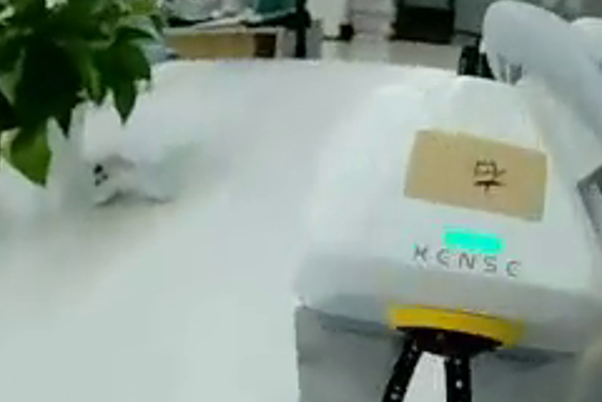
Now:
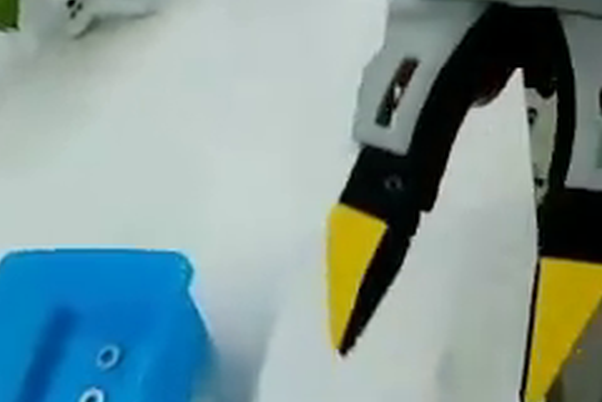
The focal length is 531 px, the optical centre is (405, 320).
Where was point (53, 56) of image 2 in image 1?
[76, 218]
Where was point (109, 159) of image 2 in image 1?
[111, 352]
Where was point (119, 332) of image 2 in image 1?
out of view
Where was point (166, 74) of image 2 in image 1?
[174, 273]
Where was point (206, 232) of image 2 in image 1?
out of view
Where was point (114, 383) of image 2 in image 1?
out of view
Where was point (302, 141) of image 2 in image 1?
[288, 372]
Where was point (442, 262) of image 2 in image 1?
out of view
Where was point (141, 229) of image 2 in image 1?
out of view
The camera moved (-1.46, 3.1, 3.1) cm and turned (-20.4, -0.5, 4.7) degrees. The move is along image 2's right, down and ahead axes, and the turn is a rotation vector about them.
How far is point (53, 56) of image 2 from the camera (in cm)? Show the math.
In image 1: (76, 218)
Lens distortion: too large to triangulate
Depth by eye ≈ 45.9 cm
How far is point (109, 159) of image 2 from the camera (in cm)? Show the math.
In image 1: (111, 352)
Lens distortion: too large to triangulate
Depth by eye ≈ 34.0 cm
